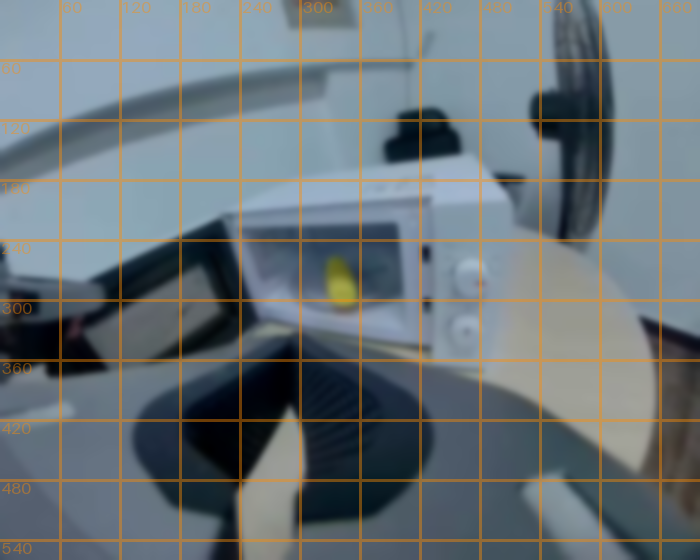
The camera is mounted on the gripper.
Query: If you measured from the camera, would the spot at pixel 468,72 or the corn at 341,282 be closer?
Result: The corn at 341,282.
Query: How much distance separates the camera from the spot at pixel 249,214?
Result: ~366 mm.
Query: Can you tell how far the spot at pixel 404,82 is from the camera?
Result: ~1240 mm.
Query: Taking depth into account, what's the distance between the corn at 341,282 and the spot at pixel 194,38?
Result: ~1161 mm.
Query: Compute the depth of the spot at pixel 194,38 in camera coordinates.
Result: ~560 mm.
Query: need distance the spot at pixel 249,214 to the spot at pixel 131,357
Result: ~307 mm.
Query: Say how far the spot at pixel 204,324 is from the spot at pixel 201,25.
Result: ~1198 mm.
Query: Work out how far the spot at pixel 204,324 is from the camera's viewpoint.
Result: ~404 mm.
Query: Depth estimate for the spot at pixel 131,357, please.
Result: ~296 mm.
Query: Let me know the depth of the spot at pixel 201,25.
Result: ~543 mm.
